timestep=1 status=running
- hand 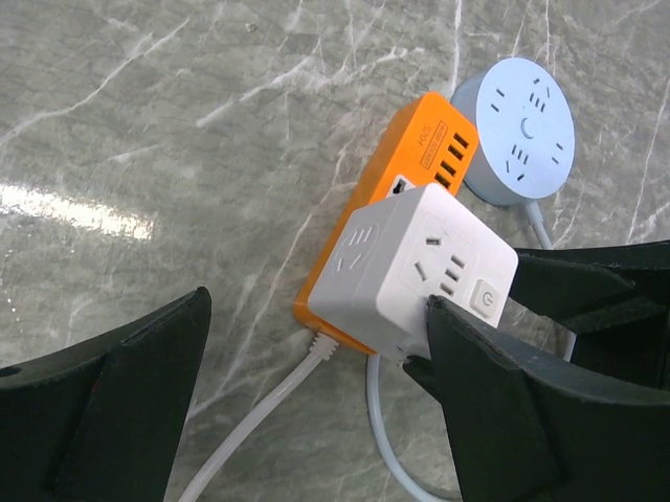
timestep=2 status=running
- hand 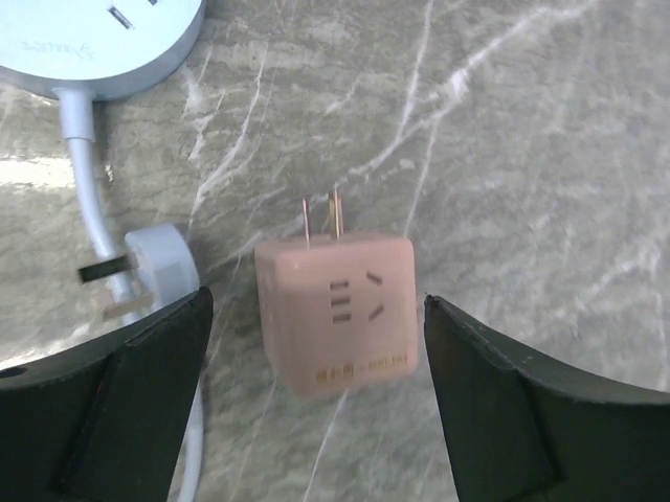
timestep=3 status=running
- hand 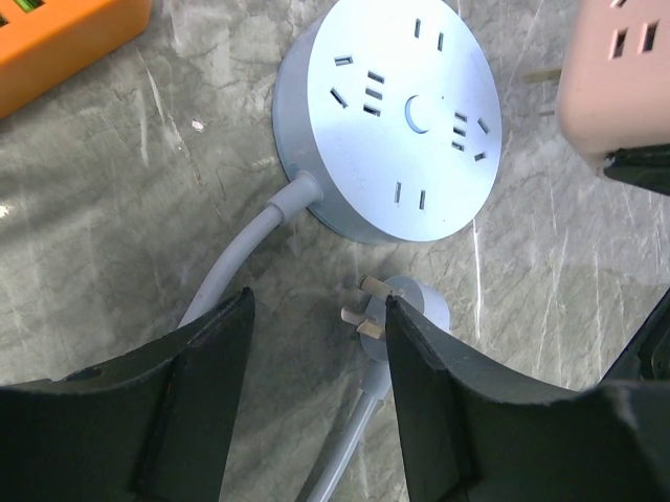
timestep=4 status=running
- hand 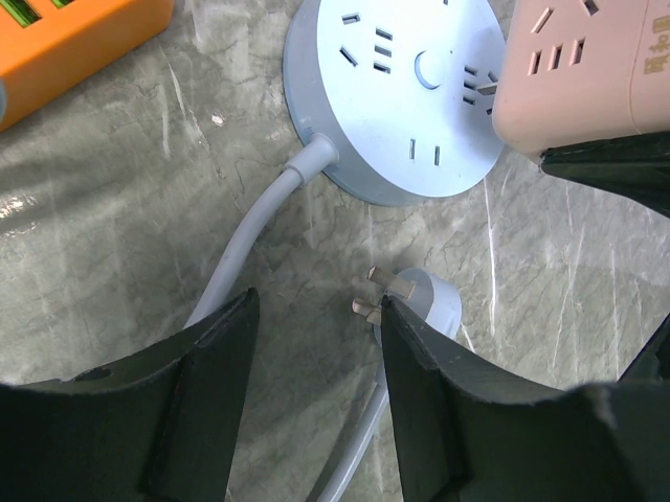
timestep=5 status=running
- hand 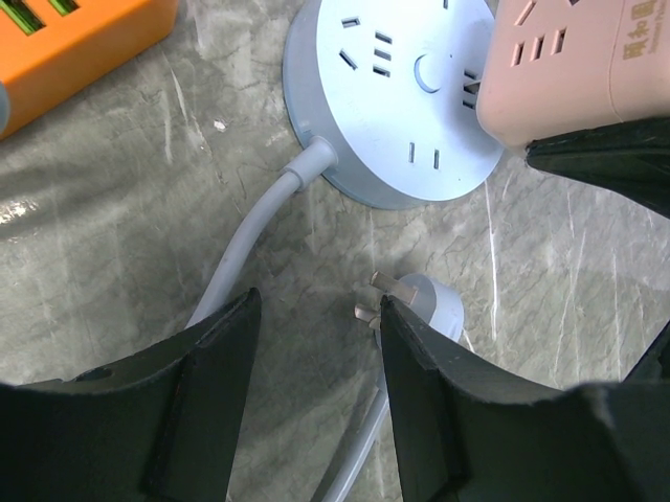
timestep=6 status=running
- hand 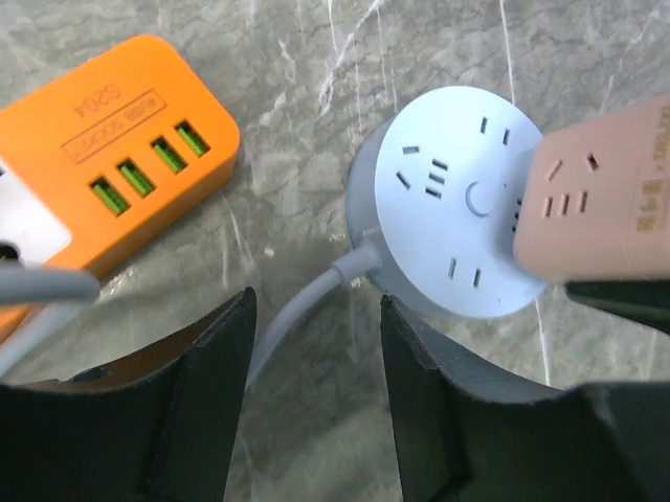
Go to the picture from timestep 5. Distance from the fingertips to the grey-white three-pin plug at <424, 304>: 42 millimeters.
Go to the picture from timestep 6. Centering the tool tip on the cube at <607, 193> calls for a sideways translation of 90 millimeters to the right.
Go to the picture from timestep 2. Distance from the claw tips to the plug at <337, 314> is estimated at 9 millimeters.
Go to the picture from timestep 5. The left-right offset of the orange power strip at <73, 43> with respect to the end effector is 59 millimeters to the left.
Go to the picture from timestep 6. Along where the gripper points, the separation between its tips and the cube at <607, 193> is 13 millimeters.
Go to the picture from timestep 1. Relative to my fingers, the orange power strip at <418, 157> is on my right.
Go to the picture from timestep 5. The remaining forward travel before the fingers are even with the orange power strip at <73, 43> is 22 millimeters.
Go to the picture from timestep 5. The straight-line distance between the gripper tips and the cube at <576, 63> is 108 millimeters.
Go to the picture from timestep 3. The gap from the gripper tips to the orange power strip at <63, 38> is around 106 millimeters.
